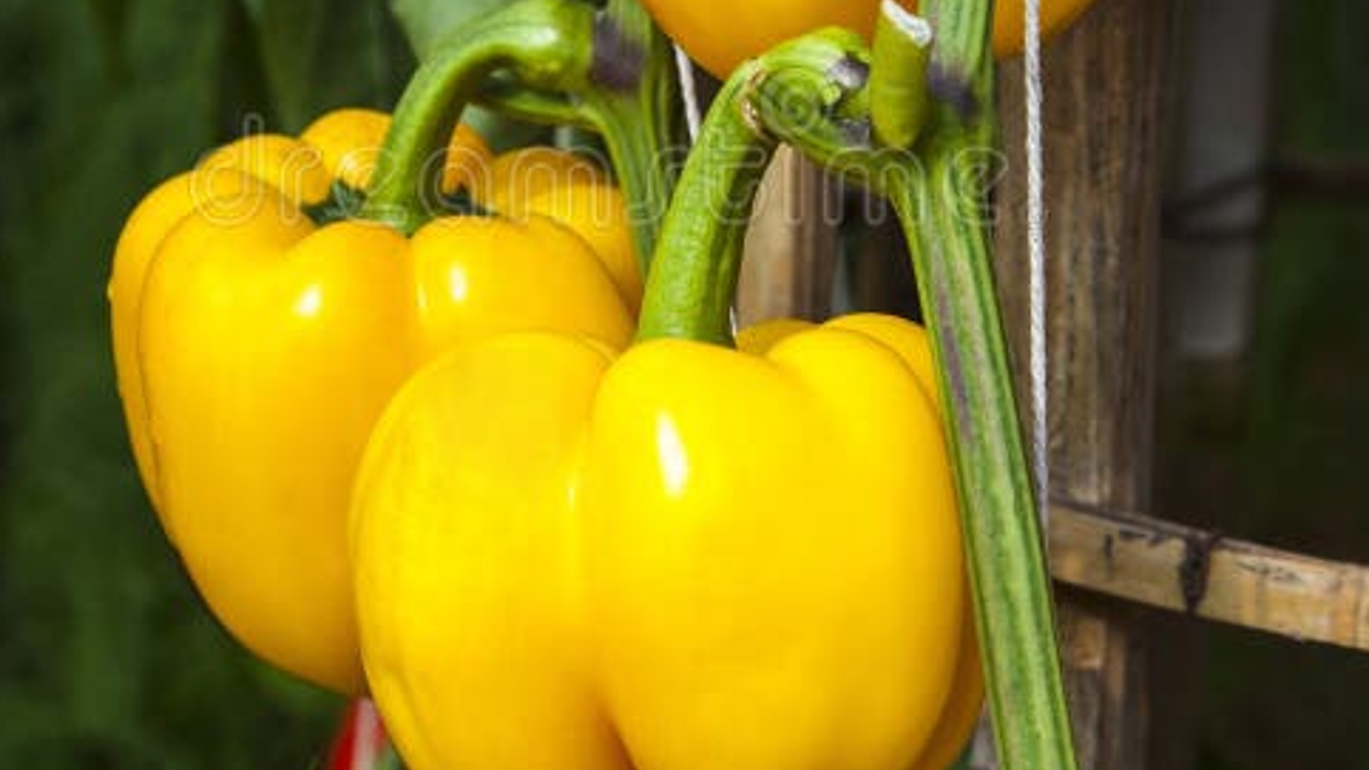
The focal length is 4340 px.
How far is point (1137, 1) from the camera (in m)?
0.629
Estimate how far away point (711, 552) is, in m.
0.537
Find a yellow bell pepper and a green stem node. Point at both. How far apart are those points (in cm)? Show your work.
Yellow bell pepper: at (666, 583), depth ≈ 53.8 cm
Green stem node: at (455, 83), depth ≈ 59.9 cm
Gap across the image ≈ 6.9 cm
Depth gap = 59.9 - 53.8 = 6.1 cm
Distance = √(gap across the image² + depth gap²) = √(6.9² + 6.1²) = 9.2 cm
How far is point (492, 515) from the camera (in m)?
0.551
